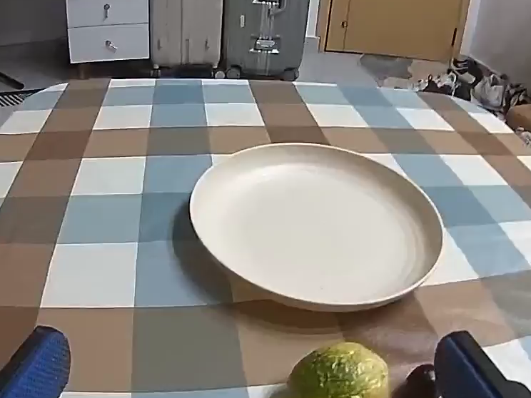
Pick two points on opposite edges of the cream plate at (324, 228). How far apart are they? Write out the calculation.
Real size ≈ 19.8 cm
Edges: (191, 196), (439, 257)
Size in the image = √((439 − 191)² + (257 − 196)²) = 255 px
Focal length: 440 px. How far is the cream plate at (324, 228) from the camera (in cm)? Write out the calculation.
Depth = focal length × real size ÷ size in the image = 440 × 19.8 ÷ 255 = 34.2 cm
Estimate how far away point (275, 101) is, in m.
0.566
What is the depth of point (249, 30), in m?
1.720
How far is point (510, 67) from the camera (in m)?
2.081
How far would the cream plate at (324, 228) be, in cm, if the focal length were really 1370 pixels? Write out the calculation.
Depth = focal length × real size ÷ size in the image = 1370 × 19.8 ÷ 255 = 106.4 cm
